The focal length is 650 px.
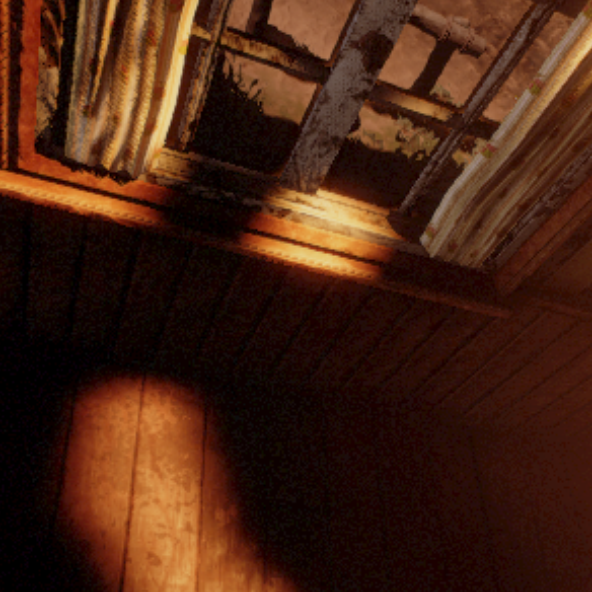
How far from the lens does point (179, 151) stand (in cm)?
182

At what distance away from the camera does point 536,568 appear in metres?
2.58

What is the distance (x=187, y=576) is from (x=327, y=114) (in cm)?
148

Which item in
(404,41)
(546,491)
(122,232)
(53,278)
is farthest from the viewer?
(404,41)

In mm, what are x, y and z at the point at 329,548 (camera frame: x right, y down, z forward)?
(125, 948, 2295)

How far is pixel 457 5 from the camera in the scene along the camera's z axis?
8.15 metres

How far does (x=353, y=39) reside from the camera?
1.60 metres

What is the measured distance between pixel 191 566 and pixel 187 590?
0.08 m

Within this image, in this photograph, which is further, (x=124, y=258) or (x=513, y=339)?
(x=513, y=339)

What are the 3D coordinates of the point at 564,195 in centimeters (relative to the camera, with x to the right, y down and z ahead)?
(74, -26, 189)

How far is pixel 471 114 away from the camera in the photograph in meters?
1.77

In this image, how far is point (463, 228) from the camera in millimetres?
1961

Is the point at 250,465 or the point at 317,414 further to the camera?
the point at 317,414

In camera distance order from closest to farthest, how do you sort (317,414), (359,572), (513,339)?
(359,572) < (513,339) < (317,414)

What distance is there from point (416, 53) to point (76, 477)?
6.11 metres

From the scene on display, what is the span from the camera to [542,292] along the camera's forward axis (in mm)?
2260

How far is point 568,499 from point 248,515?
1556 mm

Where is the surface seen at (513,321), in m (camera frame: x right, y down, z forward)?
(0.77, 0.11, 2.34)

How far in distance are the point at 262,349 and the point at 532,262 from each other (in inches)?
38.4

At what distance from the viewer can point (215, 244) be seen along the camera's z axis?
1868mm

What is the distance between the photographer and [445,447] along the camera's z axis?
2.80 meters

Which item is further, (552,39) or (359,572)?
(552,39)

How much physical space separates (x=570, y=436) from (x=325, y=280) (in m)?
1.67
